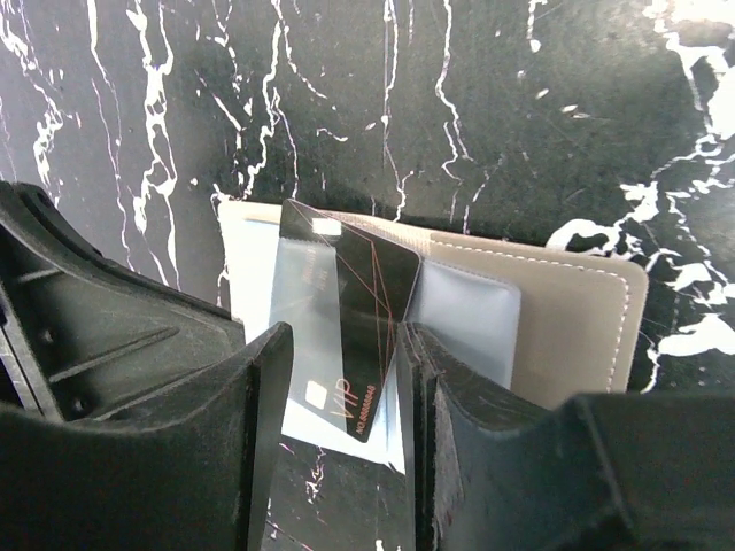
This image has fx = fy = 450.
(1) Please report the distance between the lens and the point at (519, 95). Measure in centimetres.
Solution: 11.7cm from the camera.
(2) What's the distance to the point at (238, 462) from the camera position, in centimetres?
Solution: Depth: 8.7cm.
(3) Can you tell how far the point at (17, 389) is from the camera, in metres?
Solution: 0.161m from the camera.
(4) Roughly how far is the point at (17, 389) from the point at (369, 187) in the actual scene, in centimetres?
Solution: Approximately 14.5cm.
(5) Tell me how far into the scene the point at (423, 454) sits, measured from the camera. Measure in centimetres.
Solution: It's 10.6cm away.
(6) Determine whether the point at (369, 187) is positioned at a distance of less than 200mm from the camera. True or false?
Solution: true
